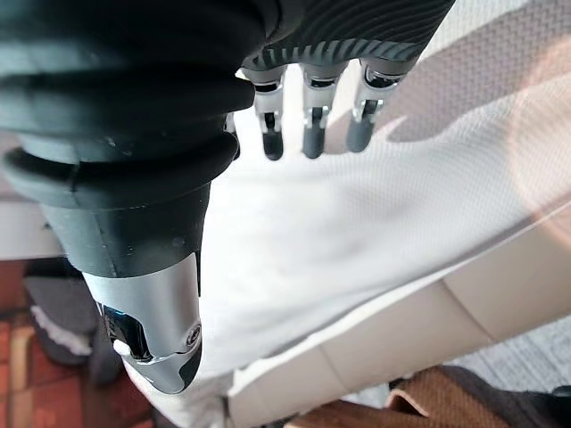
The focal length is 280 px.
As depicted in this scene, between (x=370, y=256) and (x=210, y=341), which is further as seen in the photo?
(x=210, y=341)

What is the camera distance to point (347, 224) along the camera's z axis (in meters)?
0.258

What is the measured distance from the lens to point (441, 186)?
0.221 metres

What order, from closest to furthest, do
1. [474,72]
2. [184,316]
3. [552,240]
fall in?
[184,316], [474,72], [552,240]

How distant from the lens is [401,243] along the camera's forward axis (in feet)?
0.882

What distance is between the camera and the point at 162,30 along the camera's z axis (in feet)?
0.144

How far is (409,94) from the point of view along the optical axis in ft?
0.612

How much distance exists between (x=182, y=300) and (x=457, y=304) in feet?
1.169

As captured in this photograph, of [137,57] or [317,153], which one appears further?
[317,153]

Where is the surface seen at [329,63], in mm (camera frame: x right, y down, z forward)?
(18, -54, 94)

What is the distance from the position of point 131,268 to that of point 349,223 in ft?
0.714

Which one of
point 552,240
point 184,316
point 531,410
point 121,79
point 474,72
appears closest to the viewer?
point 121,79

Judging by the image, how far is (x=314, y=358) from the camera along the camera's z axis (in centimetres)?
50.4

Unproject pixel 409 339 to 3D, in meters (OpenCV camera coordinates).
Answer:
(0.181, 0.151, 0.382)

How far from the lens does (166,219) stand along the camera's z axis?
0.199 ft

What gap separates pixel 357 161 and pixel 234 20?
7.20 inches

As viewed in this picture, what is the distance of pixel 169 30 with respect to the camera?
0.045 m

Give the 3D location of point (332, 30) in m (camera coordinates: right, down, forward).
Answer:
(0.016, -0.053, 0.078)

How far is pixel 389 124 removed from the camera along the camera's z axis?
0.654ft

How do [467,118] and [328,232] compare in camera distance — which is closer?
[467,118]

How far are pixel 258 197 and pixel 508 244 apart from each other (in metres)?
0.252

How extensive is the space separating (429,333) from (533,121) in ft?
0.910

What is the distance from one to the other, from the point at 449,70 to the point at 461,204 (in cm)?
10.7
